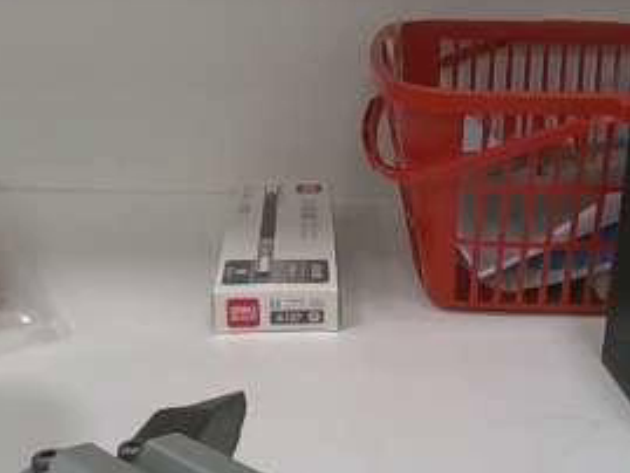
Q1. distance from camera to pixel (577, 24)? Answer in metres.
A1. 0.531 metres

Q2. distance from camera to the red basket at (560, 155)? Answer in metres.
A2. 0.383 metres

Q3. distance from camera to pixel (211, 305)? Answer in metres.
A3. 0.460 metres

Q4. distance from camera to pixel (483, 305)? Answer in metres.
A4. 0.440 metres

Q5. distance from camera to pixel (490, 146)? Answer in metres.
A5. 0.388 metres

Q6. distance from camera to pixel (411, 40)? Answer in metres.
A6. 0.530 metres

